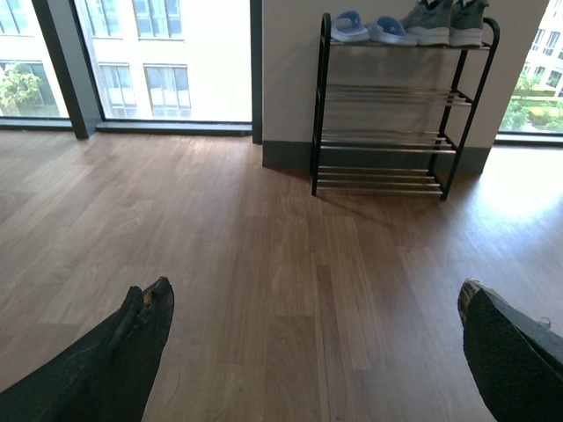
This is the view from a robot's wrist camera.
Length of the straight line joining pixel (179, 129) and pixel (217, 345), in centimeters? 120cm.
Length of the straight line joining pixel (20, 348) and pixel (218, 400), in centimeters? 40cm.
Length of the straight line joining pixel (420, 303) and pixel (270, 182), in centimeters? 66cm.
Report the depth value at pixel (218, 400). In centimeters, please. 59cm.
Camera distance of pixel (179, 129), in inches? 64in.
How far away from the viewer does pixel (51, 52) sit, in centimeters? 140cm.
